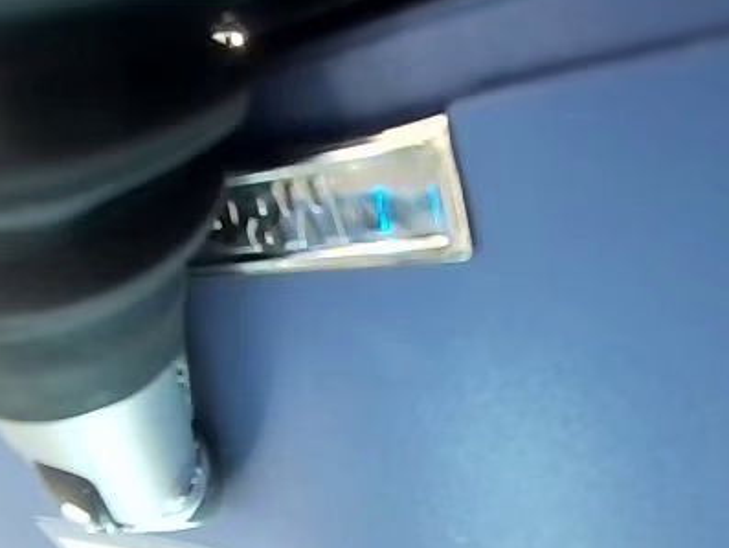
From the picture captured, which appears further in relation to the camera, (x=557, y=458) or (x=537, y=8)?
(x=557, y=458)

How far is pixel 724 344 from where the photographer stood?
6.9 cm

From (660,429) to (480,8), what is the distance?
5.9cm

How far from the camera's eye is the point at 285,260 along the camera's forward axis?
0.085 metres

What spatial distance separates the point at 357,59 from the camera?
0.232 feet

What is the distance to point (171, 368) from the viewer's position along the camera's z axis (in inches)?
4.22

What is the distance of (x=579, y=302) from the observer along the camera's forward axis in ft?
0.237

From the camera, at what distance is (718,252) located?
6.3 centimetres

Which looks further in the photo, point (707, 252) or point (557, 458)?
point (557, 458)

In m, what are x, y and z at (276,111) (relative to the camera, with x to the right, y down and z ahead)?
(-0.011, -0.021, 0.074)

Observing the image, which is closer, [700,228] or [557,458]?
[700,228]

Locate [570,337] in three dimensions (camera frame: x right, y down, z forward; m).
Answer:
(0.027, 0.009, 0.075)

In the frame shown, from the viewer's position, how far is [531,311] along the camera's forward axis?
0.076 metres

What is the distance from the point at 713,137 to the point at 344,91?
3.9 cm

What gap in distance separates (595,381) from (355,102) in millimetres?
49

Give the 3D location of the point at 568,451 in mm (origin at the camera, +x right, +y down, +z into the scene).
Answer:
(31, 27, 84)

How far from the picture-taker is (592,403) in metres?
0.079

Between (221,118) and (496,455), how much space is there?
6.7 centimetres

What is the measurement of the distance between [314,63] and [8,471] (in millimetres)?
175

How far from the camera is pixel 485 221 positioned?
0.236 feet

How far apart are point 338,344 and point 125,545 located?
13.6 centimetres
